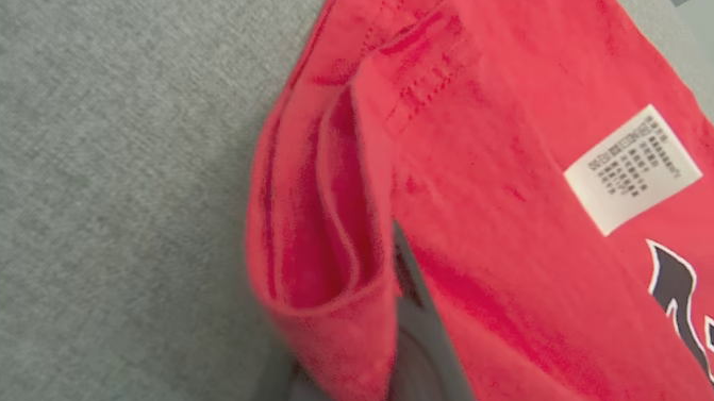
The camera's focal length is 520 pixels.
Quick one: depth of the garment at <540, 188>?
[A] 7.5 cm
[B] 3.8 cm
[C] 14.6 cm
[C] 14.6 cm
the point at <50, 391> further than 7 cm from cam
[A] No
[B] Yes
[B] Yes
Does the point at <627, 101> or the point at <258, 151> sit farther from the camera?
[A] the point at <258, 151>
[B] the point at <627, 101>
[B] the point at <627, 101>
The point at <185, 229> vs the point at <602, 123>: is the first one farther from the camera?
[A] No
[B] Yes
[A] No
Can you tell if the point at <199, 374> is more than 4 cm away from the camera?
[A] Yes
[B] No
[A] Yes
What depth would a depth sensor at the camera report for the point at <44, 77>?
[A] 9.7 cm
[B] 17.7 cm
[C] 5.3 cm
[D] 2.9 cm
[A] 9.7 cm
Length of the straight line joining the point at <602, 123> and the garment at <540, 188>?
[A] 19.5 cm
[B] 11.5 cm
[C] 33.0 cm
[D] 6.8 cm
[D] 6.8 cm
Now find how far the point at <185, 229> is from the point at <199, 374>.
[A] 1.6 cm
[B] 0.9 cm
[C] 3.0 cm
[C] 3.0 cm
